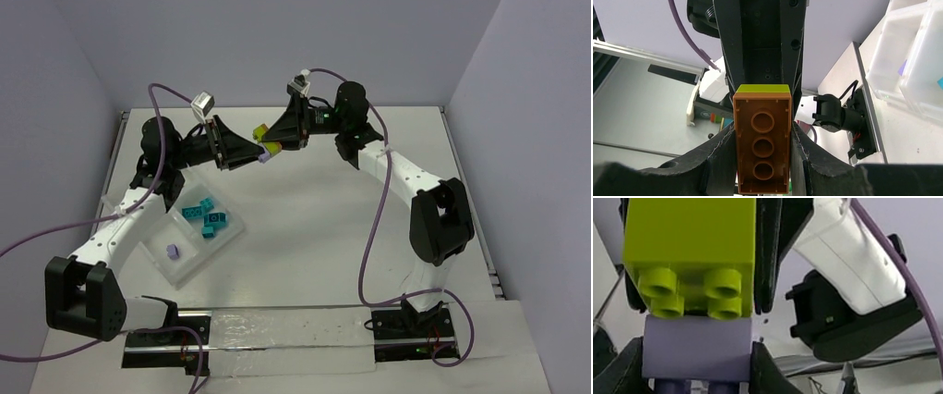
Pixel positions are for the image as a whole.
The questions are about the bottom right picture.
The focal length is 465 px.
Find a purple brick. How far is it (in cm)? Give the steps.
Pixel: (696, 348)
Endpoints: (644, 346), (750, 350)
Size in the image = √((750 − 644)² + (350 − 346)²) = 106 px
True size ≈ 3.1 cm
Depth = focal length × true size / size in the image = 465 × 3.1 / 106 = 13.6 cm
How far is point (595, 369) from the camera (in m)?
0.686
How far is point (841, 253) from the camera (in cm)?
38.6
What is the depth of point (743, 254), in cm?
10.7
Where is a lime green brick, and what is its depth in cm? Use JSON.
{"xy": [691, 236], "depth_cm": 10.8}
